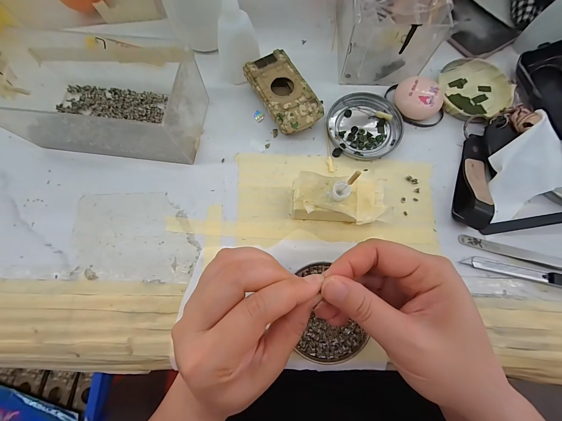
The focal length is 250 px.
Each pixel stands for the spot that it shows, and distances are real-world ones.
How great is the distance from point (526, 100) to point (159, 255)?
422mm

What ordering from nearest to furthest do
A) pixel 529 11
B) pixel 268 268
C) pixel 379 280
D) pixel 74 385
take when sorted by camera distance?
pixel 268 268
pixel 379 280
pixel 529 11
pixel 74 385

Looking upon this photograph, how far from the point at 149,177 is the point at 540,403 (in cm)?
165.5

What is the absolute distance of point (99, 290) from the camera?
22.7cm

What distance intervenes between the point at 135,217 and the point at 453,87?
14.94 inches

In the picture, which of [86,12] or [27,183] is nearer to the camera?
[27,183]

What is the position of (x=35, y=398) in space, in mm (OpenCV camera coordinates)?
(-437, 336, 438)

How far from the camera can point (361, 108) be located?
0.278 metres

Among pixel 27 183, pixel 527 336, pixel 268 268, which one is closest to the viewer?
pixel 268 268

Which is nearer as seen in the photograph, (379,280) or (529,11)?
(379,280)

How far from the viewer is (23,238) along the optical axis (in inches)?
9.58

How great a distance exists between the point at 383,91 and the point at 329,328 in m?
0.256

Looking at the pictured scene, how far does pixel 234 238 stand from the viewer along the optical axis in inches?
9.47

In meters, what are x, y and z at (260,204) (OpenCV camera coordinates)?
(-0.020, -0.006, 0.245)

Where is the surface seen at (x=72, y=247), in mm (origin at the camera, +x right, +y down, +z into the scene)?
(-204, 36, 240)

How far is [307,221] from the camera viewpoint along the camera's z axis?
243 mm

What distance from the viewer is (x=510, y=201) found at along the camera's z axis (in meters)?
0.241

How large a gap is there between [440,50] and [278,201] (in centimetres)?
27.0

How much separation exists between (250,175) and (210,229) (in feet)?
0.221

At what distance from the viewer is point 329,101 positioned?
0.921ft

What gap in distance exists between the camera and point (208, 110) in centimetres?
28.1

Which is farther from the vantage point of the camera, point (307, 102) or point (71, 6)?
point (71, 6)

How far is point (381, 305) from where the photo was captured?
5.61 inches
